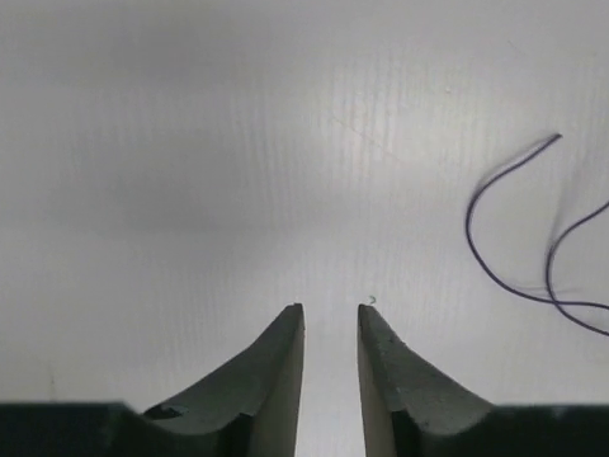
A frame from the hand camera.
Query: What's the depth of the point at (273, 57) in this frame in mm? No need to be exact.
Result: 209 mm.
Query: Distance from the point at (506, 329) to the point at (179, 3) in mm? No need to be exact.
Result: 210 mm.
Query: Need depth of the point at (179, 3) from the camera. (Unit: mm) No need to be exact.
Result: 203 mm.
